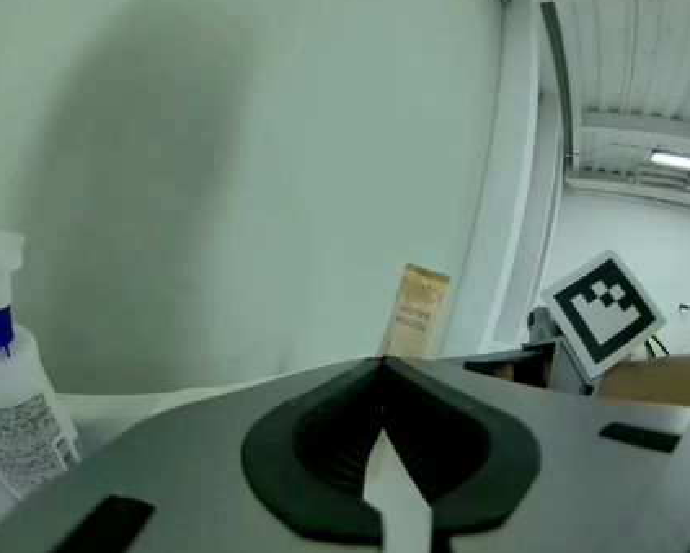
1. Is it the case that the spot at pixel x=359, y=152 lies farther from the camera than the spot at pixel x=534, y=128? Answer in JSON.
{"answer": false}
2. The spot at pixel x=245, y=256 nearer to the lens than the sleeve near x=420, y=310? Answer in JSON.
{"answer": false}
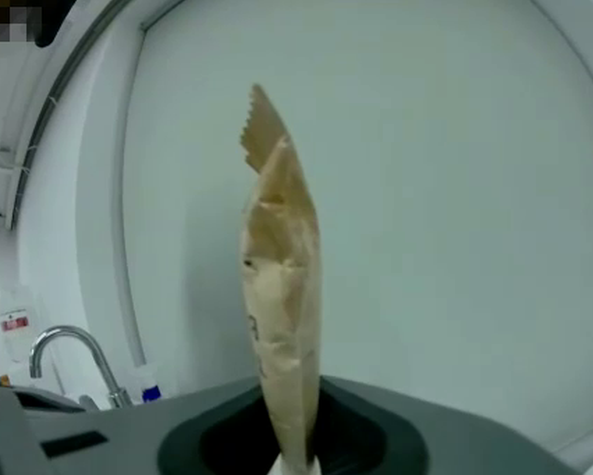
3. Is it the case that the spot at pixel x=485, y=180 lies farther from the camera than the spot at pixel x=294, y=110? Answer in JSON.
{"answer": false}
4. The spot at pixel x=457, y=100 nearer to the lens than the spot at pixel x=194, y=116? Answer in JSON.
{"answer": true}
